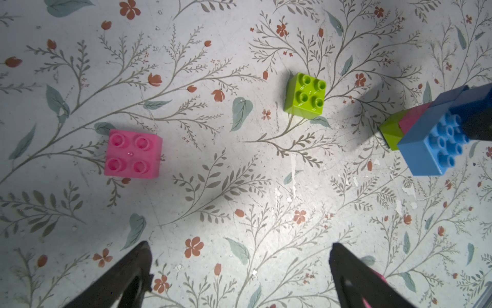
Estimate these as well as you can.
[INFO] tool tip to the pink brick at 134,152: 10.3 cm
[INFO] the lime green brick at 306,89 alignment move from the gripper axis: 5.7 cm right, 6.6 cm up
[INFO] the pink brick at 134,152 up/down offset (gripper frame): 3.2 cm up
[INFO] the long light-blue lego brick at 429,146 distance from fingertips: 15.9 cm
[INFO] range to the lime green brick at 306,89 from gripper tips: 14.0 cm
